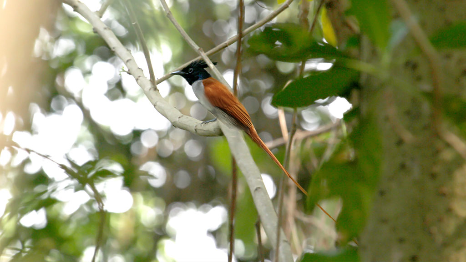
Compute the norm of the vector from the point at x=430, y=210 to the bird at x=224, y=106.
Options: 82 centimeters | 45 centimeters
45 centimeters
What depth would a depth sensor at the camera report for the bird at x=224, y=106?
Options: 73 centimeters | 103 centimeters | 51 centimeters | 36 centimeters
73 centimeters
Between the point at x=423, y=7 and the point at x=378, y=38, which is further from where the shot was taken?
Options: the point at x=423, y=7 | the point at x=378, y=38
the point at x=423, y=7
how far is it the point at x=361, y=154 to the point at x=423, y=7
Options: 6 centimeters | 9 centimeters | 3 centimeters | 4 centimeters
9 centimeters
